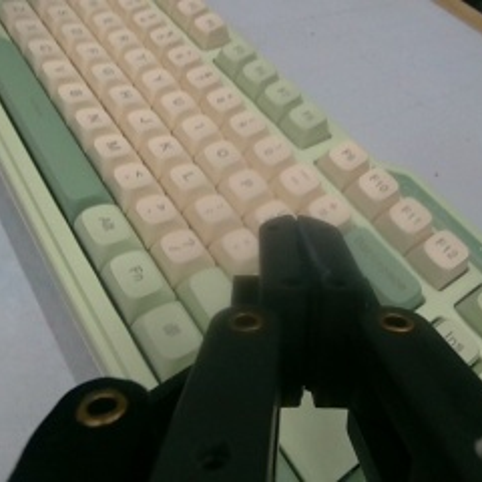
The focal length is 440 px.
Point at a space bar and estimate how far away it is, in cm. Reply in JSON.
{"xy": [75, 185], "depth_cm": 16.3}
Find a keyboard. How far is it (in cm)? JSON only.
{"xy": [161, 143], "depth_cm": 18.2}
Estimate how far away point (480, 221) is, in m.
0.238
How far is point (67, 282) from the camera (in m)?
0.147
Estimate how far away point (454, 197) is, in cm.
24.7
